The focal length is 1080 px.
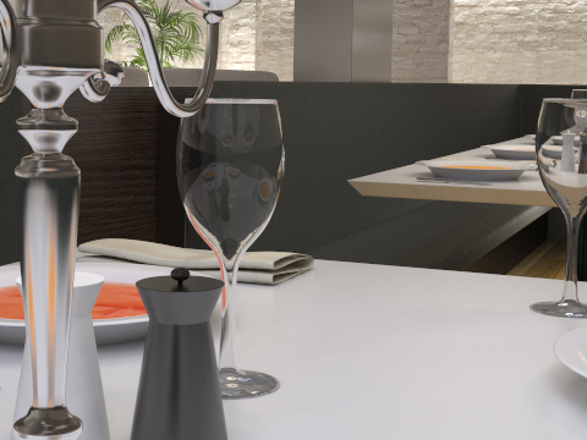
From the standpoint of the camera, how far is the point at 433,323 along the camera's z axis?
1.12 m

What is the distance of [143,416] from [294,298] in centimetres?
53

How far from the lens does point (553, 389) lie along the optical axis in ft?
2.91

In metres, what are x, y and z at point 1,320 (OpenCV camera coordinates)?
(-0.25, 0.09, 0.94)

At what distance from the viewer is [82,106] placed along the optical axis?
104 inches

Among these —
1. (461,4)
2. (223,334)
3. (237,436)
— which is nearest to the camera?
(237,436)

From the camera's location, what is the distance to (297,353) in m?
0.98

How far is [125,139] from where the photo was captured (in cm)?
283

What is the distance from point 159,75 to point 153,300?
197 millimetres

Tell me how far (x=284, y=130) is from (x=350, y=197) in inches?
26.3

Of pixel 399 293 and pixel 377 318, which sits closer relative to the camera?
pixel 377 318

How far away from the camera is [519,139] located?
474 centimetres

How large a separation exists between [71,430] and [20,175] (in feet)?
0.37

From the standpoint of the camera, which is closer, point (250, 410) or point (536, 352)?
point (250, 410)

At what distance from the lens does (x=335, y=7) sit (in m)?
5.42

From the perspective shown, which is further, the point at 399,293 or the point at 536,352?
the point at 399,293

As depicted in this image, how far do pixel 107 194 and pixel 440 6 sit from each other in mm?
9299

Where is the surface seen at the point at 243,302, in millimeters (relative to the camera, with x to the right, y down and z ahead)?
(-55, 91, 1199)

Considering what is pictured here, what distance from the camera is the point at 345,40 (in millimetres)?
5424

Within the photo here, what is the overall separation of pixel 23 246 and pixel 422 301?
0.81 m

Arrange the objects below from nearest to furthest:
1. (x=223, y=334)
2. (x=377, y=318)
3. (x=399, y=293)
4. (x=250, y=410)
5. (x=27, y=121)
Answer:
(x=27, y=121) < (x=250, y=410) < (x=223, y=334) < (x=377, y=318) < (x=399, y=293)

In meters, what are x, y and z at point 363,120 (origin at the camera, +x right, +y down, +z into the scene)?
(0.27, -0.39, 4.18)

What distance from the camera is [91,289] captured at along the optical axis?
709 mm
